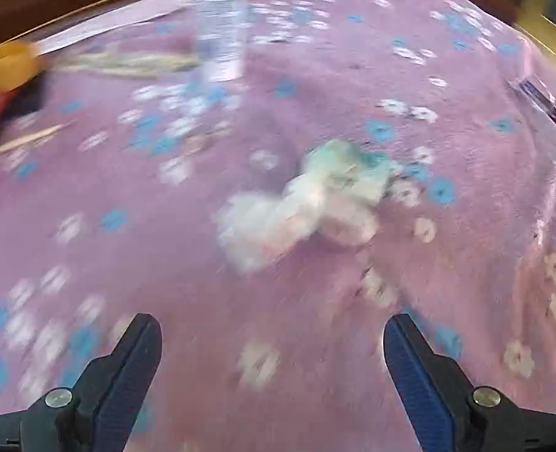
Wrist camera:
Q1. What's the camera's distance to the purple floral cloth at (127,278)?
A1. approximately 24.0 cm

Q2. What's the camera's distance to the tall white tube at (217,5)?
A2. approximately 31.3 cm

Q3. What's the camera's distance to the teal wrapper at (351,166)?
A3. approximately 24.6 cm

Q4. What's the camera's distance to the spot at (458,141)?
A4. approximately 32.4 cm

Q5. What's the camera's distance to the spot at (430,243)?
A5. approximately 25.7 cm

Q6. What's the camera's distance to the spot at (250,254)?
A6. approximately 23.0 cm

Q7. What distance is the spot at (122,306) from the camera at?
A7. approximately 22.8 cm

